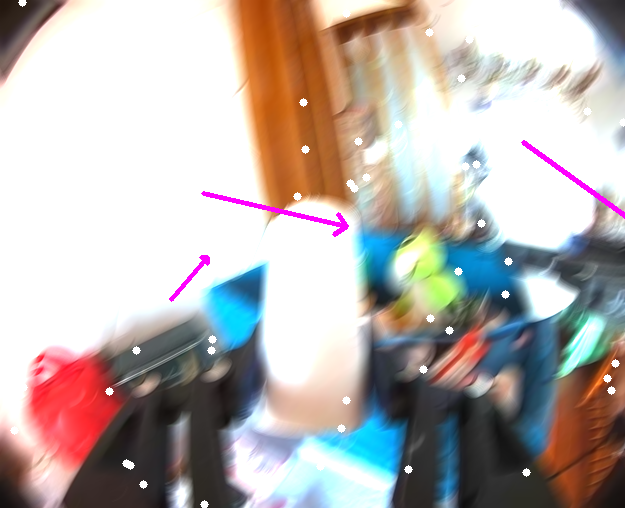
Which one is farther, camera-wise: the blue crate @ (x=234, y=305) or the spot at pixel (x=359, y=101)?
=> The spot at pixel (x=359, y=101).
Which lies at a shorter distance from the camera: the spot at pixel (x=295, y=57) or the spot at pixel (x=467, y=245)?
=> The spot at pixel (x=467, y=245).
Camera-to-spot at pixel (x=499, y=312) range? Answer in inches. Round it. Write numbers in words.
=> Fifteen inches.
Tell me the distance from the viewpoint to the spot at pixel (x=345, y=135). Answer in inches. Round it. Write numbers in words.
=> Forty-five inches.
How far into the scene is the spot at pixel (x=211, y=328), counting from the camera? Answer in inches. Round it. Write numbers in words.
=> Thirty-one inches.
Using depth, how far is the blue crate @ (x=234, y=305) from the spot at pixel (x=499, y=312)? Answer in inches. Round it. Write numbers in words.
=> Twenty-one inches.
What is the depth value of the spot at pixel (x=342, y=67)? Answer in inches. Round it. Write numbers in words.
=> Forty-nine inches.
